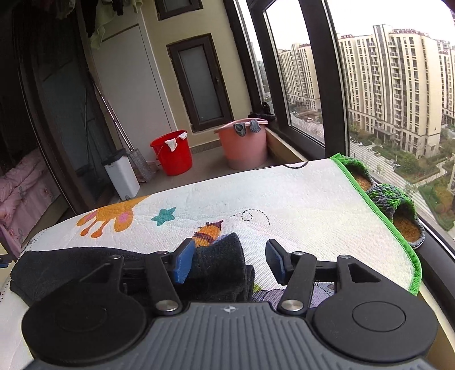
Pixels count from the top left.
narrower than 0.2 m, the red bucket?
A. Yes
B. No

B

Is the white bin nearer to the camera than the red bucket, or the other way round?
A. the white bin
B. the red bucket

A

